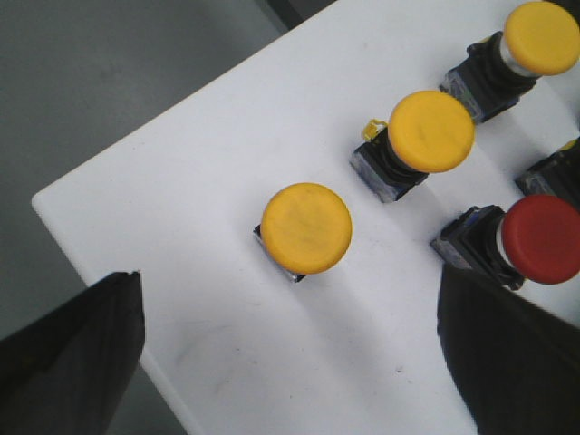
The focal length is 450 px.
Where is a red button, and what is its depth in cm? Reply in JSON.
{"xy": [540, 228], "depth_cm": 19.2}
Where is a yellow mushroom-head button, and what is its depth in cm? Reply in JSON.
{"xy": [540, 31], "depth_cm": 21.2}
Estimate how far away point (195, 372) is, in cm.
23.8
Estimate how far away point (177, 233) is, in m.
0.251
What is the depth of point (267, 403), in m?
0.238
